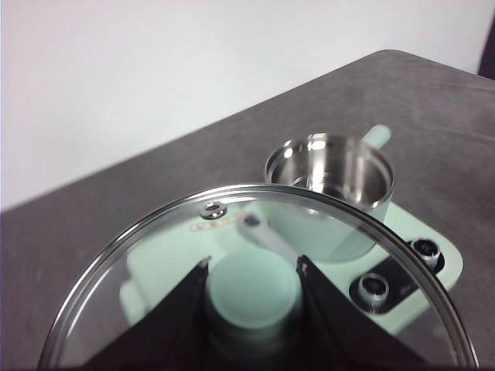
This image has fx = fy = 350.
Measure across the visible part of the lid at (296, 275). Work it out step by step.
Real size ≈ 15.5 cm
Edges: (82, 276), (434, 275)
Size in the image = √((434 - 82)² + (276 - 275)²) = 352 px
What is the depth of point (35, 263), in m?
0.537
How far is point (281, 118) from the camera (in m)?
0.792
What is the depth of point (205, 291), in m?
0.104
